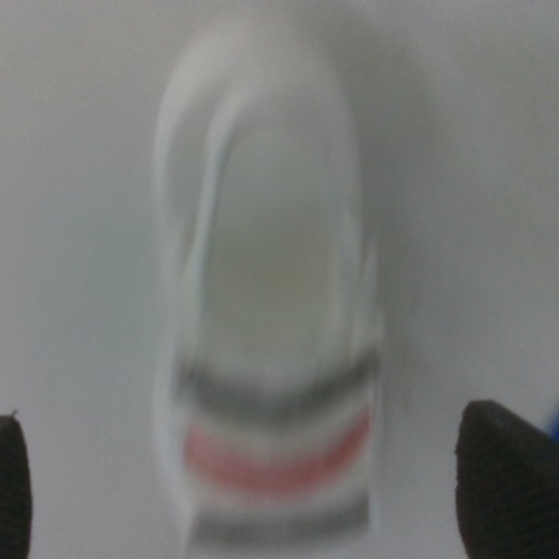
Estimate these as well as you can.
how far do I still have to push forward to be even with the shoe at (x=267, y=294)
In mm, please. 62 mm
